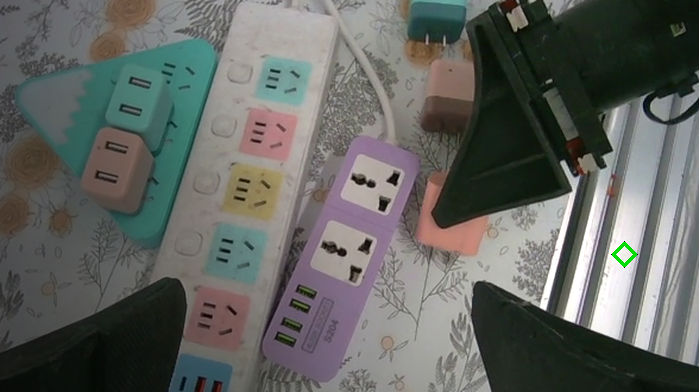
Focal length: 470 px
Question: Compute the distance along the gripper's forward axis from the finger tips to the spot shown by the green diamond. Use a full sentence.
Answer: The remaining forward travel before the fingers are even with the spot shown by the green diamond is 0.116 m.

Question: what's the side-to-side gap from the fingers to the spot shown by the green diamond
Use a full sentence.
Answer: The off-center distance of the spot shown by the green diamond from the gripper centerline is 0.209 m to the right.

